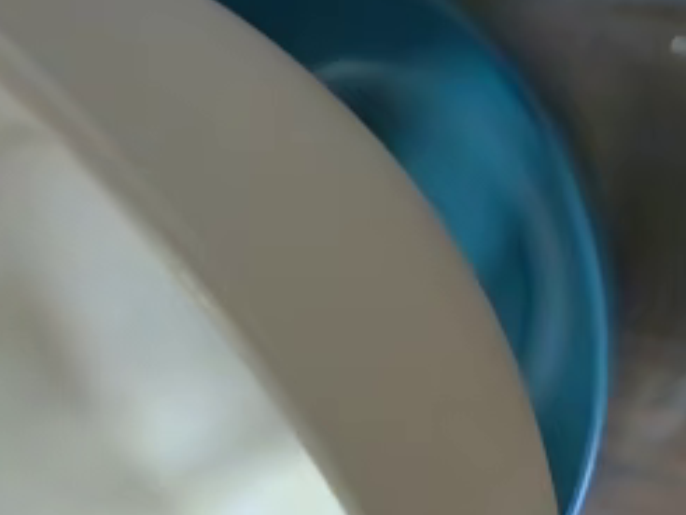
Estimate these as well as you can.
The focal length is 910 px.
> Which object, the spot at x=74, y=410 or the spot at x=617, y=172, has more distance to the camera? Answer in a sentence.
Of the spot at x=74, y=410 and the spot at x=617, y=172, the one sitting further away is the spot at x=617, y=172.
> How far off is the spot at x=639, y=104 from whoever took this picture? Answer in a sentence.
The distance between the lens and the spot at x=639, y=104 is 214mm.
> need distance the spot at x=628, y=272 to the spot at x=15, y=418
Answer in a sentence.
The spot at x=628, y=272 and the spot at x=15, y=418 sit about 141mm from each other.
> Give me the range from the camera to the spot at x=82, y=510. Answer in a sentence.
The spot at x=82, y=510 has a depth from the camera of 153mm.
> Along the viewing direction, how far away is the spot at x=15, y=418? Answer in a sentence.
The camera sees the spot at x=15, y=418 at a depth of 152mm.
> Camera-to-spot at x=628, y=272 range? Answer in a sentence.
The range from the camera to the spot at x=628, y=272 is 221mm.
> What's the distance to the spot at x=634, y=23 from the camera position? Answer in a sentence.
The distance between the lens and the spot at x=634, y=23 is 212mm.
